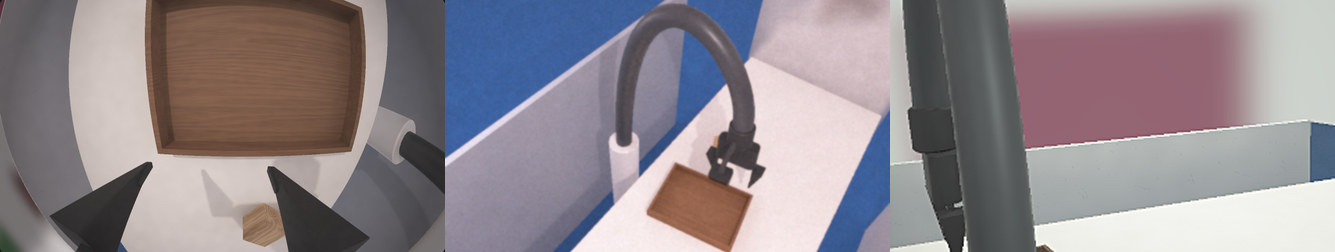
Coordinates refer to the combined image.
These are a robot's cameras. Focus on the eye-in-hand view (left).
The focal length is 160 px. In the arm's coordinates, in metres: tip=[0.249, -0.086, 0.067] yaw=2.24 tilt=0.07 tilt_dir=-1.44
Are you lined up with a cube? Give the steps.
Cube: at (263, 226)
Where the gripper would land: (217, 133)
Gap right in the picture ≈ 0.066 m
Gap up in the picture ≈ -0.115 m
Picture right, in the arm's axes = (cos(yaw), sin(yaw)) = (cos(2.24), sin(2.24)) = (-0.620, 0.784)
Picture up, in the arm's axes = (-sin(yaw), cos(yaw)) = (-0.784, -0.620)
Move = gap right × picture right + gap up × picture up = 0.066 × (-0.620, 0.784) + (-0.115) × (-0.784, -0.620) = (0.049, 0.123) m
New position = tip + move = (0.249, -0.086) + (0.049, 0.123) = (0.298, 0.037) m
Distance to move = √(0.049² + 0.123²) = 0.132 m
Lined up (within 0.02 m)? 0.132 ≥ 0.02, so no
